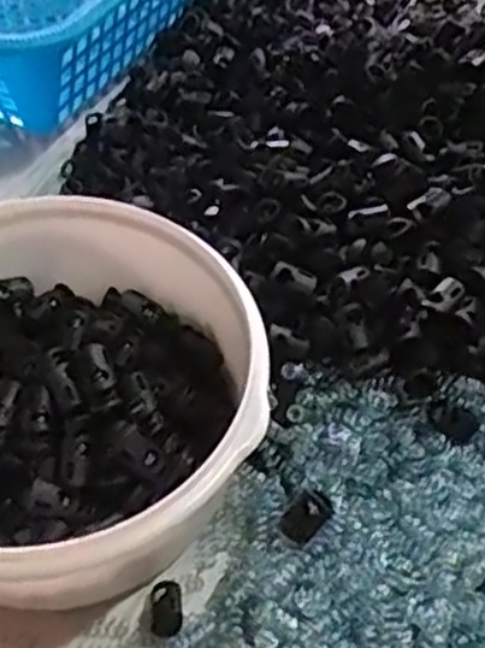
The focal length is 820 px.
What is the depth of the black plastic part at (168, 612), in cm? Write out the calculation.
Opposite edges: (165, 580), (165, 638)
Physical span ≈ 2.2 cm
Span in pixels = 638 - 580 = 58 px
Depth = focal length × physical span / span in pixels = 820 × 2.2 / 58 = 31.1 cm
